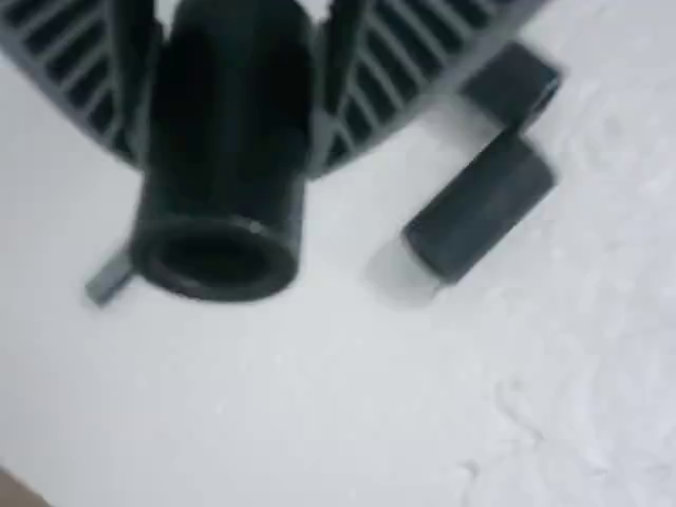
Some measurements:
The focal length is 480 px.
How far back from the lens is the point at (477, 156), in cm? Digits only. 23.9
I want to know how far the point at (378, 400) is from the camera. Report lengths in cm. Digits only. 25.8
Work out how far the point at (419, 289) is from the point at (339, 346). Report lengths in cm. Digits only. 5.2
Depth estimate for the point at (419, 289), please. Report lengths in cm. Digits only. 25.4
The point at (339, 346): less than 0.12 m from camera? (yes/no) no
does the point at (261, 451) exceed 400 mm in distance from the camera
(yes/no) no
